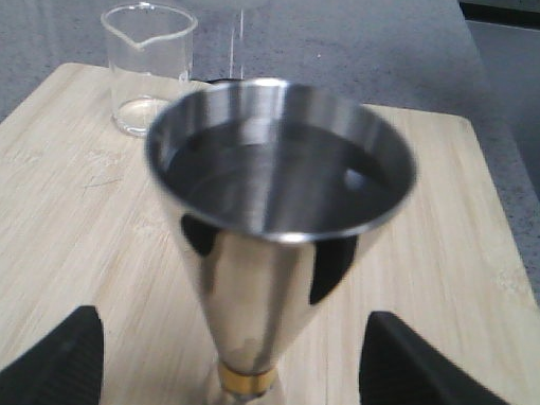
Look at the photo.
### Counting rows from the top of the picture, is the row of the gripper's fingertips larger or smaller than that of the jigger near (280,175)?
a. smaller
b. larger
b

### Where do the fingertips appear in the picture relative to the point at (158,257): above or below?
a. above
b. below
b

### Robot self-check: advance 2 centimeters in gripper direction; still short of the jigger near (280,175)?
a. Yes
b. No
b

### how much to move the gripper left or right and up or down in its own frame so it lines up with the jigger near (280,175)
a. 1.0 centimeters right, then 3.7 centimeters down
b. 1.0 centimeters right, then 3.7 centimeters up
b

